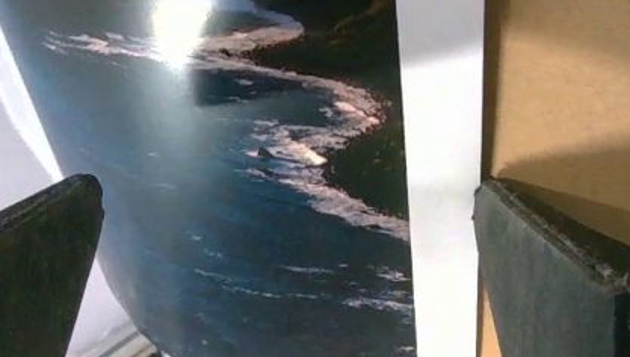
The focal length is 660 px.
The camera sees the spot at pixel (70, 46) at a depth of 0.160 metres.
From the lens, the spot at pixel (458, 201) is about 0.150 metres away.
The depth of the spot at pixel (91, 212) is 0.145 metres.
The spot at pixel (174, 85) lies at roughly 0.153 metres from the camera.
The camera sees the spot at pixel (345, 224) at a depth of 0.164 metres.
The vector from the spot at pixel (174, 85) to the spot at pixel (91, 212) has a length of 0.034 metres.
The direct distance between the spot at pixel (564, 183) and the spot at pixel (345, 224) works out to 0.054 metres.
The spot at pixel (458, 201) and the spot at pixel (70, 46) sit about 0.101 metres from each other.
